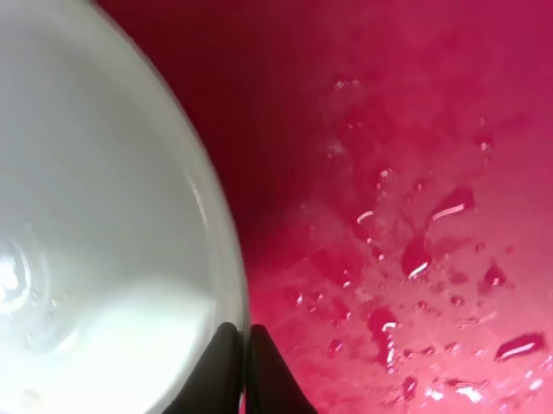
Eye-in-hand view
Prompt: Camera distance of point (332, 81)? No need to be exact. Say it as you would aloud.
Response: ten centimetres

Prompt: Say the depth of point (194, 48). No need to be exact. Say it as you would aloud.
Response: ten centimetres

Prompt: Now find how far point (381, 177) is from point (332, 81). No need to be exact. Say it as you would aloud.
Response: three centimetres

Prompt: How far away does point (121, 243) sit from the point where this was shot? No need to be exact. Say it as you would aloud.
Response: eleven centimetres

